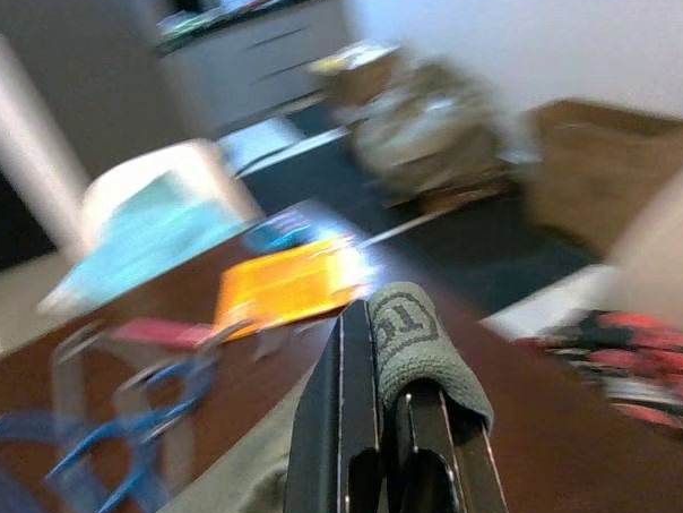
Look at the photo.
3D distance between pixel (429, 308) and the grey-green garment at (411, 330) - 0.012 m
3D distance between pixel (181, 401) and pixel (431, 412) - 0.387 m
3D distance between pixel (411, 497) and pixel (124, 460) - 0.379 m
3D distance between pixel (677, 396) and pixel (641, 408) - 0.034 m
the grey-green garment at (411, 330) or pixel (124, 460) nearer camera - The grey-green garment at (411, 330)
